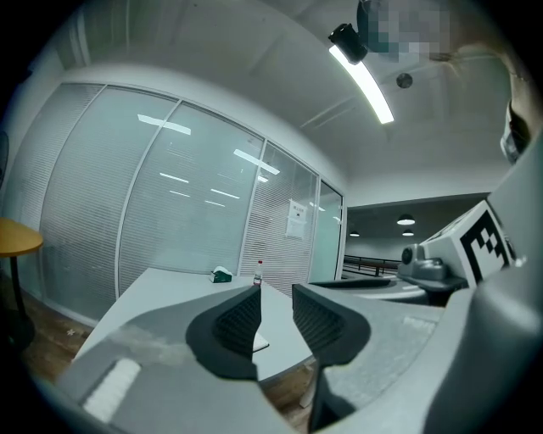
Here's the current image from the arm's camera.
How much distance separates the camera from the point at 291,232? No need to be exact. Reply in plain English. 1.6 m, roughly.
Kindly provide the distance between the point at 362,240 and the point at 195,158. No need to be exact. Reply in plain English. Estimated: 6.1 m.
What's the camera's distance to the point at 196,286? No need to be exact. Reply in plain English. About 0.7 m.
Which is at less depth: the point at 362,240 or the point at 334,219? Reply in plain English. Going with the point at 334,219.
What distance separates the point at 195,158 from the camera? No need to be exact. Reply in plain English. It's roughly 1.0 m from the lens.
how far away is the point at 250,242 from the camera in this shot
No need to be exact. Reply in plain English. Depth: 1.3 m.
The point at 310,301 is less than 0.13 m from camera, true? yes
